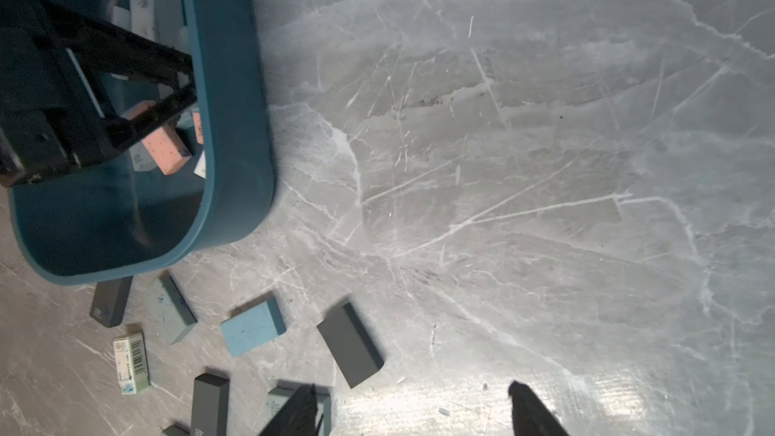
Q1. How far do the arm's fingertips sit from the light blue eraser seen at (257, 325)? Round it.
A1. 17 centimeters

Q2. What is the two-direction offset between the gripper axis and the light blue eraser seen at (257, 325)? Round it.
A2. 11 centimeters left, 7 centimeters down

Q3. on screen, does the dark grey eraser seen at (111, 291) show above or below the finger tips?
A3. above

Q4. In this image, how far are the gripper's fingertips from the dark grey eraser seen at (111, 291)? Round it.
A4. 30 centimeters

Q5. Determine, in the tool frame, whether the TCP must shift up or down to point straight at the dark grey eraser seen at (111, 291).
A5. down

